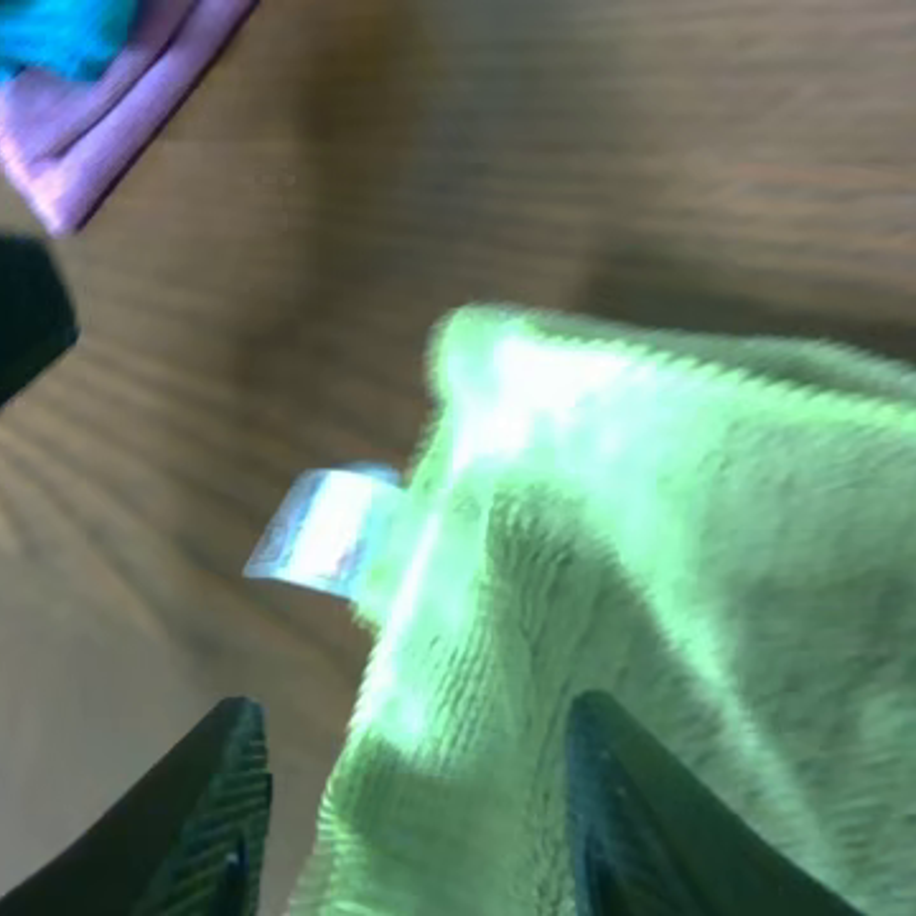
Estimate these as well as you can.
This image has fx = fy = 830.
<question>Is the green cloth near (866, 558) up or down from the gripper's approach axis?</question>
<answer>Shift up.</answer>
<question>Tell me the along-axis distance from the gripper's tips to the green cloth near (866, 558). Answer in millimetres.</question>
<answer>11 millimetres.</answer>
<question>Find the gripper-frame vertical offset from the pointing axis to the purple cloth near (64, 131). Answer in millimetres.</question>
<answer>Go 56 millimetres up.</answer>
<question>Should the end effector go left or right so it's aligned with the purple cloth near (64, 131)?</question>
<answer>The purple cloth near (64, 131)? left.</answer>
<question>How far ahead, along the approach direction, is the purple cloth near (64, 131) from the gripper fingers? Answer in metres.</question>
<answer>Approx. 0.210 metres.</answer>
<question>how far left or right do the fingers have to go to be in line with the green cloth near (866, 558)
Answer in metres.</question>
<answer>About 0.054 metres to the right, I think.</answer>
